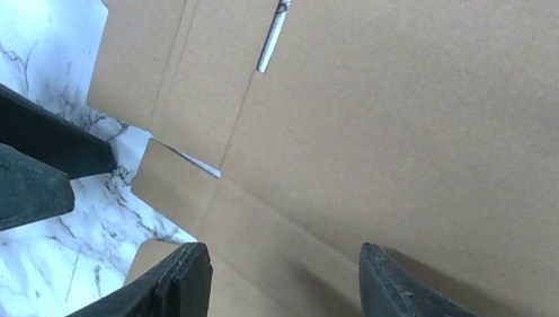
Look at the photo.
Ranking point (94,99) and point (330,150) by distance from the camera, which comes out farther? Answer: point (94,99)
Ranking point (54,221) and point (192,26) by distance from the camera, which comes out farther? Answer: point (54,221)
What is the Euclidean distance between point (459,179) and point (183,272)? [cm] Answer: 8cm
